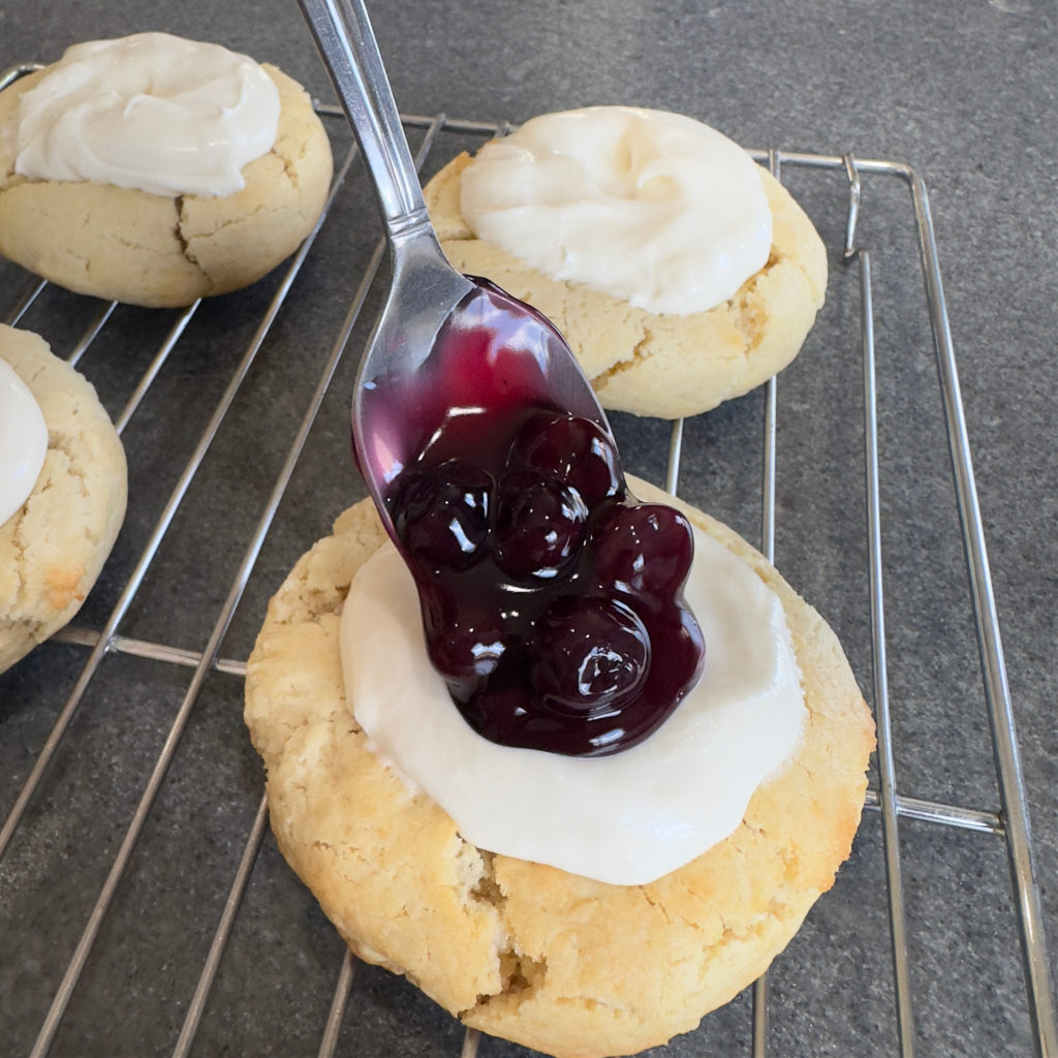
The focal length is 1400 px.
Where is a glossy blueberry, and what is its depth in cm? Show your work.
Position in the image: (569, 455)
Endpoints: (520, 432), (623, 480)
Size in the image = sqrt((623 - 520)^2 + (480 - 432)^2) = 114 px
Real size: about 1.5 cm
Depth = focal length * real size / size in the image = 1400 * 1.5 / 114 = 18.4 cm
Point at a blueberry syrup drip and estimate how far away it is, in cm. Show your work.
Position in the image: (536, 558)
Endpoints: (441, 333), (622, 748)
Size in the image = sqrt((622 - 441)^2 + (748 - 333)^2) = 453 px
Real size: about 5.8 cm
Depth = focal length * real size / size in the image = 1400 * 5.8 / 453 = 17.9 cm
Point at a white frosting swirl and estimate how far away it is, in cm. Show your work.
Position in the image: (588, 794)
Endpoints: (356, 717), (798, 743)
Size in the image = sqrt((798 - 356)^2 + (743 - 717)^2) = 443 px
Real size: about 5.7 cm
Depth = focal length * real size / size in the image = 1400 * 5.7 / 443 = 18.0 cm
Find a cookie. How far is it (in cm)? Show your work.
Position in the image: (662, 341)
Endpoints: (453, 265), (802, 338)
Size in the image = sqrt((802 - 453)^2 + (338 - 265)^2) = 357 px
Real size: about 6.2 cm
Depth = focal length * real size / size in the image = 1400 * 6.2 / 357 = 24.3 cm
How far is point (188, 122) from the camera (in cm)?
25.3
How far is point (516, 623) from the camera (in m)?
0.177
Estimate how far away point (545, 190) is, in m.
0.245
